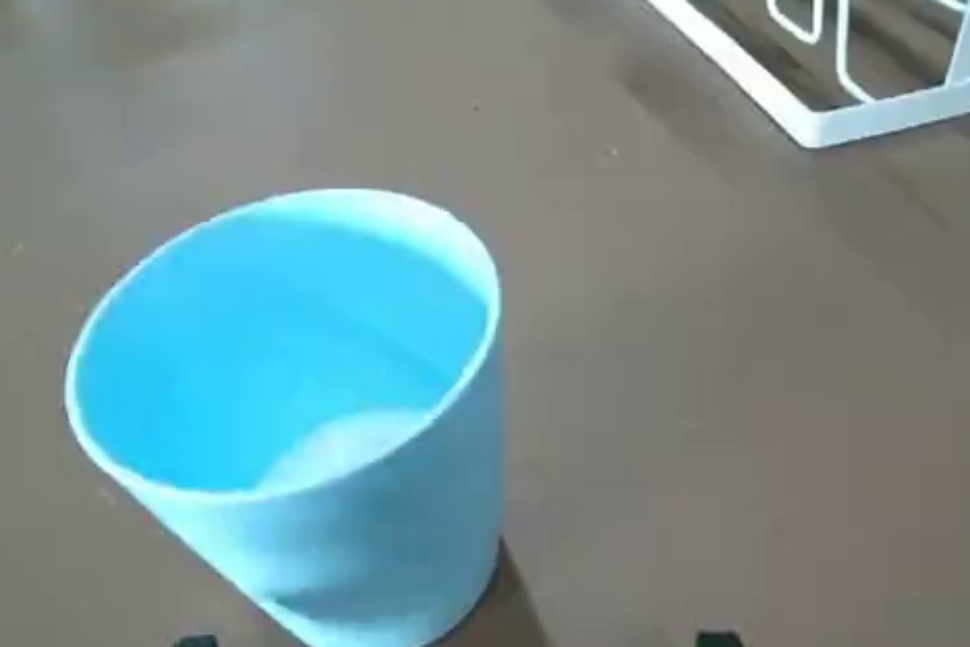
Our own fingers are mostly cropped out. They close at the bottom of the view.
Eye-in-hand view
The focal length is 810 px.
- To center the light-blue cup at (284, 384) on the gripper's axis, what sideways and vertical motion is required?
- left 5 centimetres, up 4 centimetres
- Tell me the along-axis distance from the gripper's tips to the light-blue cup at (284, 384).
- 4 centimetres
